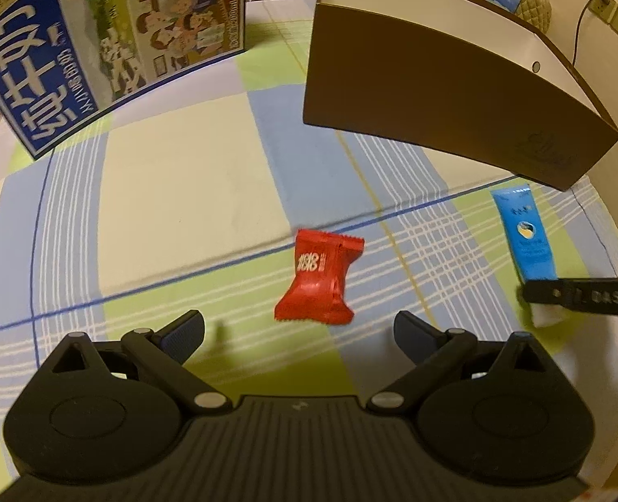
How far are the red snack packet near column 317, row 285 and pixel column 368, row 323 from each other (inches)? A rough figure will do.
approx. 2 in
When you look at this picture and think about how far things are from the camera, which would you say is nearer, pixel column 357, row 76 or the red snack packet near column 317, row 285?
the red snack packet near column 317, row 285
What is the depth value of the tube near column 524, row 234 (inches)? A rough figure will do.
approx. 9 in
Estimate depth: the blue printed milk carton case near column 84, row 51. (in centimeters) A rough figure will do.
approx. 17 cm
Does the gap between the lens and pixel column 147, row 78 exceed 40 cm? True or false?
false
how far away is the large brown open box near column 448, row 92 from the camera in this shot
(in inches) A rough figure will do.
approx. 8 in
